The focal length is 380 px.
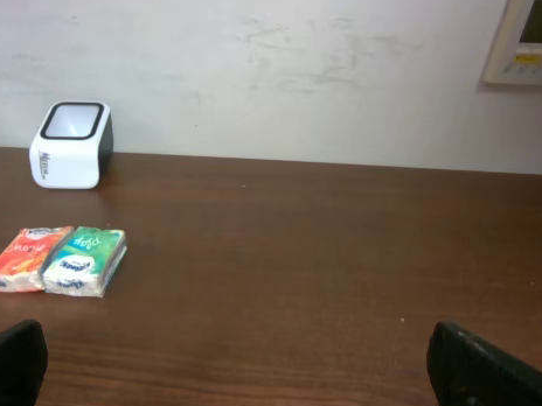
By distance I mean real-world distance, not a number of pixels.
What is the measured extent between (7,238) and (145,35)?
33.6 centimetres

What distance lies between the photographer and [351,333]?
0.33 metres

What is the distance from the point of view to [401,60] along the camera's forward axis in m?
0.57

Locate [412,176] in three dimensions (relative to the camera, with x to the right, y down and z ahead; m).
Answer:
(0.221, -0.041, 0.619)

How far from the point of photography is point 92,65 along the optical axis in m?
0.55

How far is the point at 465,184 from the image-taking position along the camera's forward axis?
60.8cm

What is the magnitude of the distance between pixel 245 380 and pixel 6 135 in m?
0.59

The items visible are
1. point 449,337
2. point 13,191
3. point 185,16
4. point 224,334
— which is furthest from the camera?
point 185,16

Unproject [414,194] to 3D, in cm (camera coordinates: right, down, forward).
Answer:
(20.3, -1.3, 56.6)

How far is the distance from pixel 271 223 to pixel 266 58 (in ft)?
0.83

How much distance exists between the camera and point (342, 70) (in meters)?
0.57

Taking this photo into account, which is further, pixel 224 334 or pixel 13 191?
pixel 13 191

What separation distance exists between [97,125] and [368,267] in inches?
15.62

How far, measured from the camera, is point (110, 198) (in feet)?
1.57

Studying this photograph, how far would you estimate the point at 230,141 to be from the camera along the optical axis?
617 mm

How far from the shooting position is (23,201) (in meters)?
0.46

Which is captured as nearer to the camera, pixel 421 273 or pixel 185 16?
pixel 421 273

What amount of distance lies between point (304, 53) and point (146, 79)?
240mm

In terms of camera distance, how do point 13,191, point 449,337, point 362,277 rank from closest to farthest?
point 449,337 → point 362,277 → point 13,191

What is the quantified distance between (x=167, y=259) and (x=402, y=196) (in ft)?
1.13

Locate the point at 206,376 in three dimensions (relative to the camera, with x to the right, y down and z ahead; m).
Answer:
(-0.048, 0.127, 0.273)

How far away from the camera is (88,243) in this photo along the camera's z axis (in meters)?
0.35

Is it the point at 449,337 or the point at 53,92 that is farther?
the point at 53,92
